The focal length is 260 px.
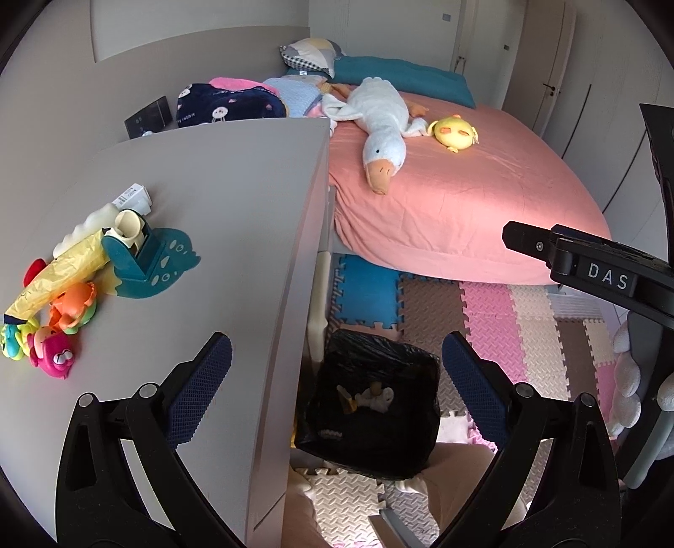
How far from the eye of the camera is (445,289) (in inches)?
41.97

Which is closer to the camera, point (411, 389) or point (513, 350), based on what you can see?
point (411, 389)

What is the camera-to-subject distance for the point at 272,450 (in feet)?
0.464

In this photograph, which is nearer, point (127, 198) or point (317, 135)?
point (127, 198)

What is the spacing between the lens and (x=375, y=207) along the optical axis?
81.6cm

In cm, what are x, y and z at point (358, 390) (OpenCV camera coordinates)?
(6.5, 39.1, 77.5)

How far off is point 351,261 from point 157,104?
96.4 centimetres

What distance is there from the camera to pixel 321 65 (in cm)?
134.3

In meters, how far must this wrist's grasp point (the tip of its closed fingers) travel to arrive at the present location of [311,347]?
0.485

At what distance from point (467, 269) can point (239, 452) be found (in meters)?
1.075

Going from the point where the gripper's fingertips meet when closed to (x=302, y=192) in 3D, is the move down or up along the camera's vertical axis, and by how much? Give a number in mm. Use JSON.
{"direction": "up", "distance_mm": 109}

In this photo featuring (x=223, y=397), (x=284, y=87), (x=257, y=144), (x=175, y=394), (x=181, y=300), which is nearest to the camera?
(x=175, y=394)

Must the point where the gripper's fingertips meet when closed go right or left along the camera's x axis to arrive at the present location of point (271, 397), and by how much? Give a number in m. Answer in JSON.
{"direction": "left", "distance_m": 0.040}

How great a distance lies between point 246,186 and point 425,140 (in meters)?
0.966

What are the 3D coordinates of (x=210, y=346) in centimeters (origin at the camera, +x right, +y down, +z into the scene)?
(-5.3, 3.2, 9.4)

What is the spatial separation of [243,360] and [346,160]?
0.761 metres

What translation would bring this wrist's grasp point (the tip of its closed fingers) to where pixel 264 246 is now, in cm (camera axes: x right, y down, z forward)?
(-5.8, -5.3, 6.8)

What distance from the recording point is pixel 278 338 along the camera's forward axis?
15.7 centimetres

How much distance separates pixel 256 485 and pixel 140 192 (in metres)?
0.281

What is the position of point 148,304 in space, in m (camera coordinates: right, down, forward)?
(-0.145, 0.027, 0.159)

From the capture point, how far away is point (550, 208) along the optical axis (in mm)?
784

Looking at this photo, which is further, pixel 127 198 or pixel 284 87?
pixel 284 87

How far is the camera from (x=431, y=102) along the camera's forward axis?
1.391 m

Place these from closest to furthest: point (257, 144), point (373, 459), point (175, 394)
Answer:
1. point (175, 394)
2. point (257, 144)
3. point (373, 459)

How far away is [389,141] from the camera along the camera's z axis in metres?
0.730

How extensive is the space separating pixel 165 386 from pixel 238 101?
0.645 m

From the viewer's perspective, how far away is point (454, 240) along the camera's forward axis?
0.891 metres
